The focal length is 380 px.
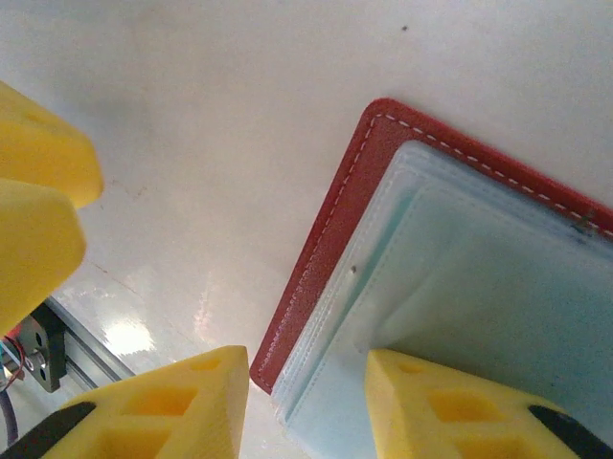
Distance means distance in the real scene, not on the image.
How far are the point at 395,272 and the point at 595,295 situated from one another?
36 millimetres

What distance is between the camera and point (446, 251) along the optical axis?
0.076 meters

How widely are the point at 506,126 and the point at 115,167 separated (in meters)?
0.135

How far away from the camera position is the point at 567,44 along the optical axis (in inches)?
2.49

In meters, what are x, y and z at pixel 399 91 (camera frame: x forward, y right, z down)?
(0.080, 0.020, -0.030)

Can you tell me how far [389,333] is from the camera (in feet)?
0.287

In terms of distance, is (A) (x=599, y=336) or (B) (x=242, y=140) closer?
(A) (x=599, y=336)

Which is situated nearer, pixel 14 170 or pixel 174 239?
pixel 14 170

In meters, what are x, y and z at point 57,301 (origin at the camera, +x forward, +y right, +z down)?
(0.222, -0.147, 0.043)

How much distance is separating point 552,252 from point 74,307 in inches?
9.08

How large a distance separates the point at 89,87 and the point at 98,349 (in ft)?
0.481

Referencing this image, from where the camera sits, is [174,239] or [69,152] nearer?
[69,152]

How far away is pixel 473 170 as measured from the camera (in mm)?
74

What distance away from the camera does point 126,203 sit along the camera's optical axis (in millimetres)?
149

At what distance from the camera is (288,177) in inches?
4.05

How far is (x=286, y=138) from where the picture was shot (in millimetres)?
99

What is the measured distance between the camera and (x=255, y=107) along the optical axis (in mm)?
101

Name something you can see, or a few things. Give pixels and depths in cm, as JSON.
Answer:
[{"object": "card holder", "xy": [316, 257], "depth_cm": 10.4}]
